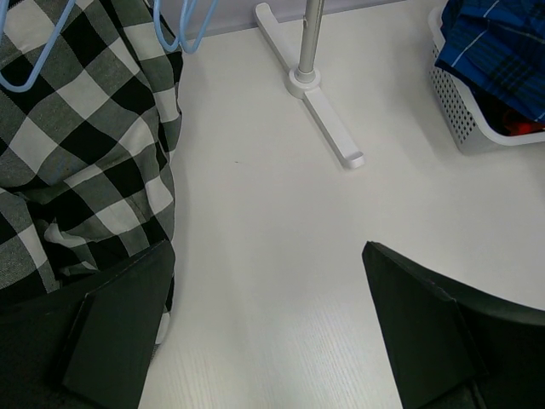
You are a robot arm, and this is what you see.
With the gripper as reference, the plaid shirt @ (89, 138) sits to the left.
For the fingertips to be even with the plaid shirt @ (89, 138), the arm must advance 21.0 cm.
